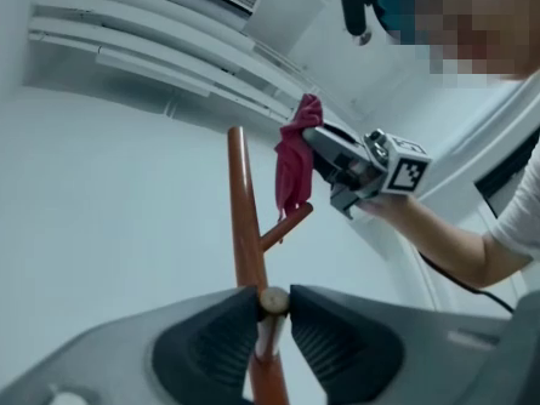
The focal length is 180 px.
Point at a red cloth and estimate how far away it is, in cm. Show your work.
Location: (295, 153)
Edge pixels: (277, 153), (312, 159)
Apparent size = sqrt((312 - 277)^2 + (159 - 153)^2) = 36 px
True size: about 4.9 cm
Distance from the camera = focal length * true size / apparent size = 180 * 4.9 / 36 = 24.5 cm
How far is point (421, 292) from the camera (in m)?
1.372
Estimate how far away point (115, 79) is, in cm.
102.9
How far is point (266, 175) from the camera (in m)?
1.401
